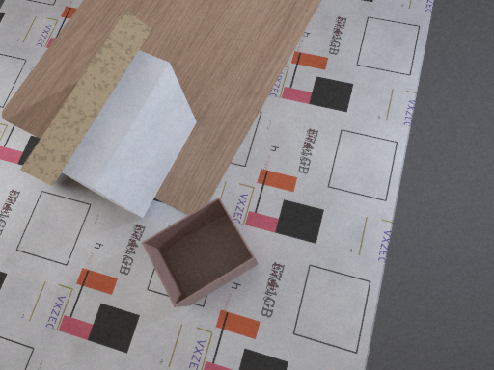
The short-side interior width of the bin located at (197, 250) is 63 mm.
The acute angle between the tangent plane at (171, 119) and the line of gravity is 0 deg.
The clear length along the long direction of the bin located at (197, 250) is 79 mm.
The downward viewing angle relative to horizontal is 73 deg.
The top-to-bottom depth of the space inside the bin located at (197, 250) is 63 mm.
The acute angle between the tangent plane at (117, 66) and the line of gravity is 55 deg.
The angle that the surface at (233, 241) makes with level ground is 0 deg.
